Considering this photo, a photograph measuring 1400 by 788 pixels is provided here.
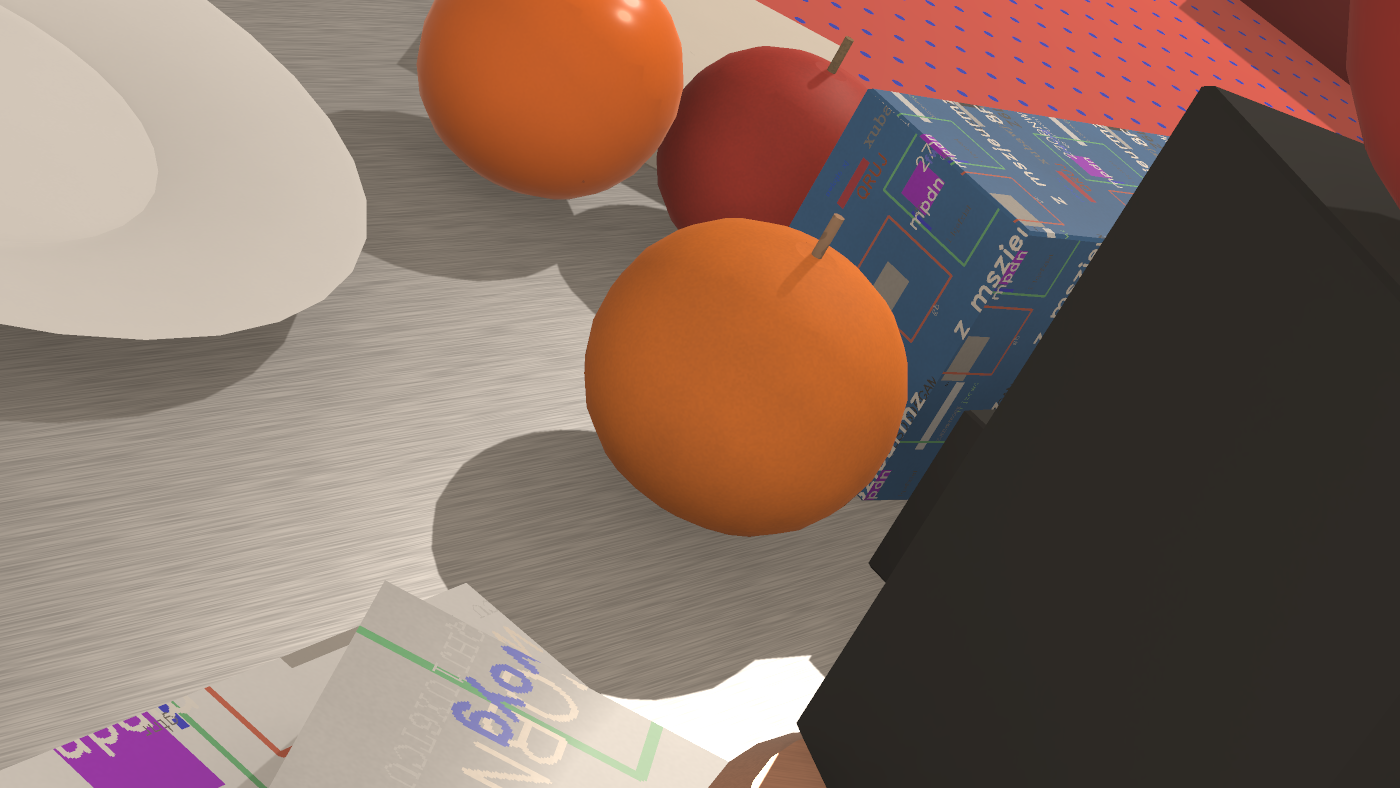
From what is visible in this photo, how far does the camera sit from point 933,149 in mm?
606

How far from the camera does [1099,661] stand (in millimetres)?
268

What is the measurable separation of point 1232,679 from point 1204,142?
2.32 inches

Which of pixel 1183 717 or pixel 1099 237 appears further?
pixel 1099 237

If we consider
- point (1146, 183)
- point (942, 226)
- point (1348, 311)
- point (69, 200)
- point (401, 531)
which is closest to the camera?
point (1348, 311)

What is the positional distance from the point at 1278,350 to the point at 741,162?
41.3 cm

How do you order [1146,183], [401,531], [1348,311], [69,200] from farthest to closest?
[69,200], [401,531], [1146,183], [1348,311]

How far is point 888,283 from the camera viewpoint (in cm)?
61.5

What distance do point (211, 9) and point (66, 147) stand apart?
86 mm

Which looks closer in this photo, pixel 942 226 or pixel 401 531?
pixel 401 531

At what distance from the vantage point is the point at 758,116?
664 millimetres

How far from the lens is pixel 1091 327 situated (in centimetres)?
28.3

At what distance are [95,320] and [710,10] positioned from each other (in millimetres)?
348

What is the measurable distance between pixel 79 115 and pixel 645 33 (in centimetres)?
14.3

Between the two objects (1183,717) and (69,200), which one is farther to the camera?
(69,200)

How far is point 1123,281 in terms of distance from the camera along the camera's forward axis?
0.918ft

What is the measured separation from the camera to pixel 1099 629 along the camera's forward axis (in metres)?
0.269

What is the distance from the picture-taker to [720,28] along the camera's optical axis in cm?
79.3

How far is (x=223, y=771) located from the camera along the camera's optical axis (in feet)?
1.184

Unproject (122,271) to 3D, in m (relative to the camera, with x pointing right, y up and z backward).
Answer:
(-0.116, 0.025, -0.520)

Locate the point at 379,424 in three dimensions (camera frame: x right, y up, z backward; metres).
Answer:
(-0.067, -0.006, -0.541)

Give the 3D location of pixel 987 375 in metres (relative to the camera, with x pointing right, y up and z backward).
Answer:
(0.068, 0.004, -0.616)

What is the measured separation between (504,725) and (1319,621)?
13.9 cm
